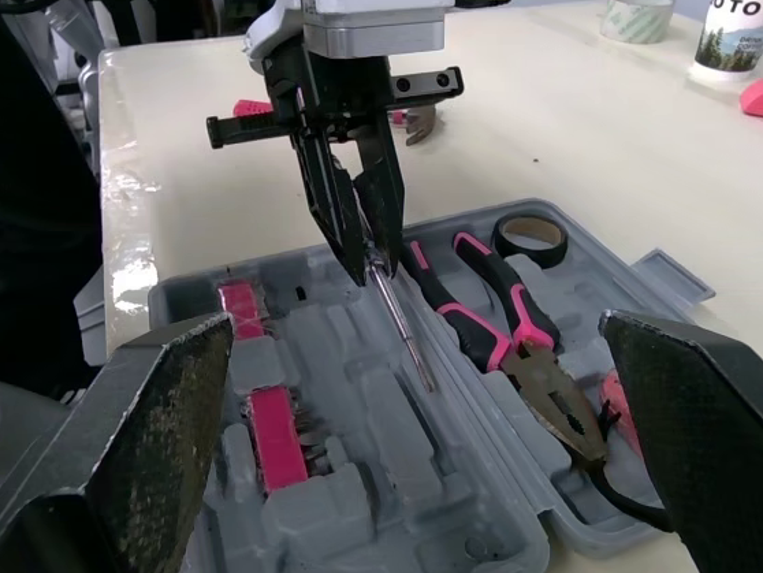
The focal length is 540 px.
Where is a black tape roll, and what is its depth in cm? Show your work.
Location: (528, 227)
Edge pixels: (495, 228), (566, 250)
Size in pixels = √((566 - 495)² + (250 - 228)²) = 74 px
Real size ≈ 4.1 cm
Depth = focal length × real size / size in pixels = 540 × 4.1 / 74 = 29.9 cm
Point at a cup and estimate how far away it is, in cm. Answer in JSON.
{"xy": [744, 17], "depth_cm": 49.3}
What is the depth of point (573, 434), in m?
0.213
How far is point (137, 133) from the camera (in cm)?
48.1
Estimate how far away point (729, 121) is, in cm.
47.2
